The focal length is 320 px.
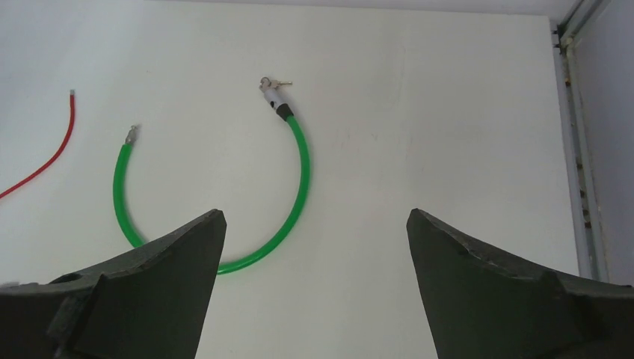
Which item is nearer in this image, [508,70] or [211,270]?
[211,270]

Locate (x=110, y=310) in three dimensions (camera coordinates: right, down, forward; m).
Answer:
(-0.043, 0.027, 0.066)

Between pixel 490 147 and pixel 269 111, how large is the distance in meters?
0.32

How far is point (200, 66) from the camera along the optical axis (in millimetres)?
543

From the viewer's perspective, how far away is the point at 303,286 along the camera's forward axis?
38.4 centimetres

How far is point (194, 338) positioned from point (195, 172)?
382mm

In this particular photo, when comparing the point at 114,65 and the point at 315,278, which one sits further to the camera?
the point at 114,65

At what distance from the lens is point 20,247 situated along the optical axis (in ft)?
1.46

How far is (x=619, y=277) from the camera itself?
366 mm

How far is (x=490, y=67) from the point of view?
481mm

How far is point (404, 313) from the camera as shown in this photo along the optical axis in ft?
1.18

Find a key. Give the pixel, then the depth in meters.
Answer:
(274, 84), 0.501 meters

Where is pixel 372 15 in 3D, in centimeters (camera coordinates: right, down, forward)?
(9.0, -28.0, 54.7)

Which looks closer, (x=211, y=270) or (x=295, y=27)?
(x=211, y=270)

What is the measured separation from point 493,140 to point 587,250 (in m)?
0.17

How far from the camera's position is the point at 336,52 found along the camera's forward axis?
0.52m

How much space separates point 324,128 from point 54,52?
1.797 ft

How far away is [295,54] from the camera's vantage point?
1.741ft
